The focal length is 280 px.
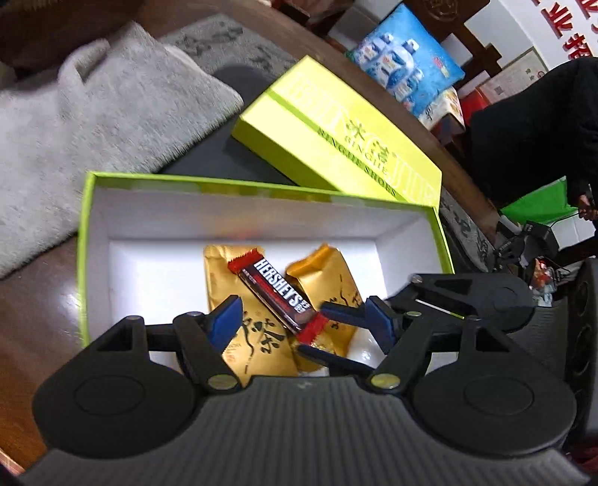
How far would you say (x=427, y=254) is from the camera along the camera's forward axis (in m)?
0.266

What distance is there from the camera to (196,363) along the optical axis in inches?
2.63

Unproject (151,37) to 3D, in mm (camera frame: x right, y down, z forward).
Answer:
(-197, -253, 250)

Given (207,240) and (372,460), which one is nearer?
(372,460)

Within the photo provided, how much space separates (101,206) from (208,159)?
143mm

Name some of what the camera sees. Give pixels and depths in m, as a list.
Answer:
- grey towel (93, 123): 0.181 m
- open green box (85, 232): 0.102 m

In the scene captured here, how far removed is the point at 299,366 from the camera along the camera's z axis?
0.206 meters

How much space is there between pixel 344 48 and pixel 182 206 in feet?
4.307

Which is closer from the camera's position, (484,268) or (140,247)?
(140,247)

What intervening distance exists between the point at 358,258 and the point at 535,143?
781 millimetres

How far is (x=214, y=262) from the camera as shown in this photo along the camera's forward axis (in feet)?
0.721

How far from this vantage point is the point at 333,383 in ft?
0.199

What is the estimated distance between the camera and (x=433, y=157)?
19.91 inches

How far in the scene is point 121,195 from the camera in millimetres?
132

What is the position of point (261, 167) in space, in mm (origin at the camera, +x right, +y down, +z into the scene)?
(-46, -71, 290)

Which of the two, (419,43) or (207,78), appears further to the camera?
(419,43)

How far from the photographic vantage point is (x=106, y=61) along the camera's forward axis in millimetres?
215

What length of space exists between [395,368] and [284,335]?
0.515ft
